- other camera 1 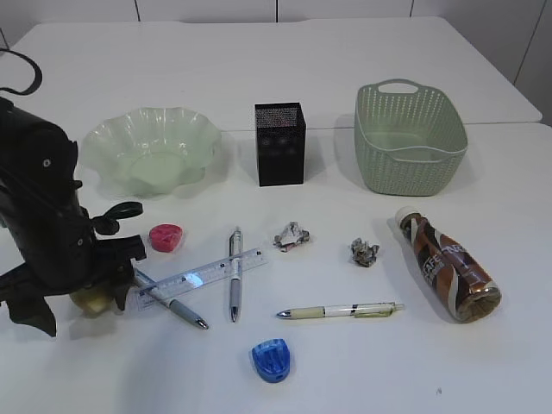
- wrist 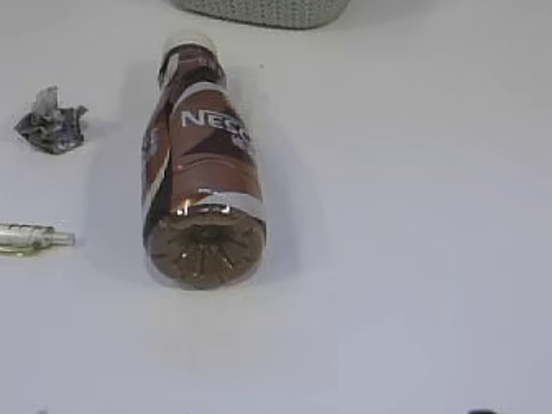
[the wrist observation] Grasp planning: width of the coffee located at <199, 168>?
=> Roughly 0.055 metres.
